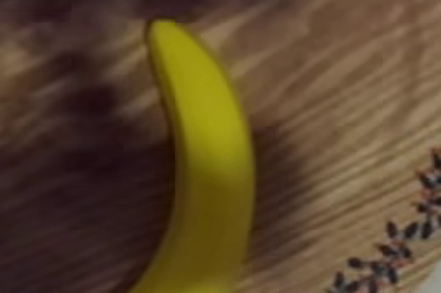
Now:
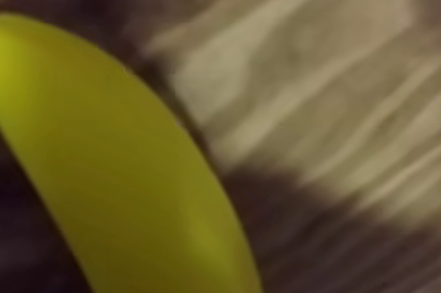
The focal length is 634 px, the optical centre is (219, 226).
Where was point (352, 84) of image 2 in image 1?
[275, 63]
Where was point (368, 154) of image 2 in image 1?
[283, 102]
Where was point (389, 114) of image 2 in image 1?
[296, 80]
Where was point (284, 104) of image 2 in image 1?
[237, 71]
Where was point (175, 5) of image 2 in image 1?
[183, 14]
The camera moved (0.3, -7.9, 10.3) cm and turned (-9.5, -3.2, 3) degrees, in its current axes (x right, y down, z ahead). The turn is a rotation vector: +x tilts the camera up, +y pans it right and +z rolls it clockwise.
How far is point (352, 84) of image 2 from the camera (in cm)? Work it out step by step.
Same point in image 1: (275, 63)
Lens distortion: too large to triangulate
Depth ~ 13.8 cm
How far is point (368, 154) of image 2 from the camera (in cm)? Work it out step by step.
Same point in image 1: (283, 102)
Lens distortion: small
Corrected for the turn = (283, 102) rotated by (9.5, 3.2, -3) degrees = (313, -18)
Shift in y = -18 - 154 = -172 px
Pixels from centre = -18 - 226 = -244 px
Depth = (focal length * move down - pixels from centre * move ahead) / shift = (634 * (-7.9) - (-244) * 10.3) / (-172) = (-5008.6 - (-2513.2)) / (-172) = -2495.4 / (-172) = 14.5 cm
